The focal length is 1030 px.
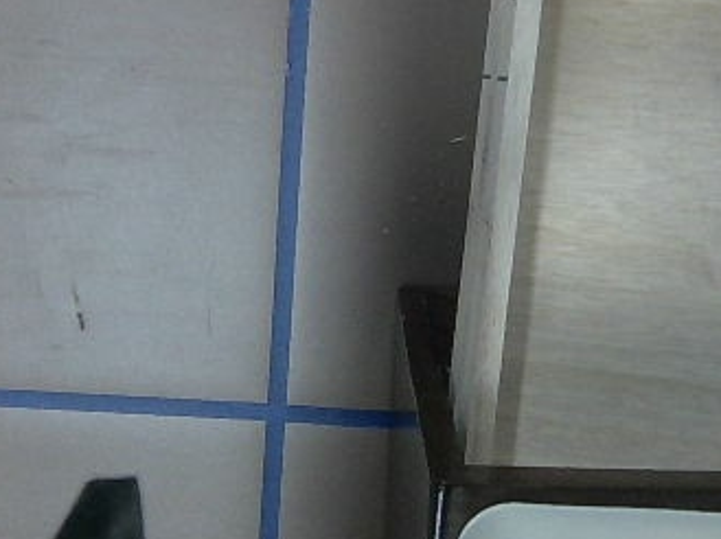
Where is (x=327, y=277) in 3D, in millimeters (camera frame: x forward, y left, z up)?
(521, 17, -4)

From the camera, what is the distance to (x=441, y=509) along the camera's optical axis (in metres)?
0.323

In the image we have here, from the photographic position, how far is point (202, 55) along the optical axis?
1.608ft

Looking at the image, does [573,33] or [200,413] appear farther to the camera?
[200,413]

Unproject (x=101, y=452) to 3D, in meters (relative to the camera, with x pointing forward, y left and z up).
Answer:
(0.547, 0.136, -0.096)

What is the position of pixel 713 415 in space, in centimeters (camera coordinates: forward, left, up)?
(39.8, -13.7, -5.7)

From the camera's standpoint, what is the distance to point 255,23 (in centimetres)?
48.6

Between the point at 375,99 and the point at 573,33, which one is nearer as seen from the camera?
the point at 573,33

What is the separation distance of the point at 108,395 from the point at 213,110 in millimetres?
160

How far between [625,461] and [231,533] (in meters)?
0.244

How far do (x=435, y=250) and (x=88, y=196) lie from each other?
174 mm

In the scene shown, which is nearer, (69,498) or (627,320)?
(627,320)

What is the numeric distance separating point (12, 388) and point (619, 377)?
1.032 feet

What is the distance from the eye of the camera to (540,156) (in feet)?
1.241

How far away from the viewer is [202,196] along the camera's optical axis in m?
0.509

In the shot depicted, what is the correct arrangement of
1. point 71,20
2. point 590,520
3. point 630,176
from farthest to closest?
point 71,20
point 630,176
point 590,520

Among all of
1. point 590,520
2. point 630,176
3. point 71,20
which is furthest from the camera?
point 71,20

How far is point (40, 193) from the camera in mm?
508

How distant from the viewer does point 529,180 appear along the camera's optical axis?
1.245 ft

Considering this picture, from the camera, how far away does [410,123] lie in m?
0.499

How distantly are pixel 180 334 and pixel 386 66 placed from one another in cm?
17.2

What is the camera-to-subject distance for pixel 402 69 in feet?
1.615

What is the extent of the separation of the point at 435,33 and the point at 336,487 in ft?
0.798
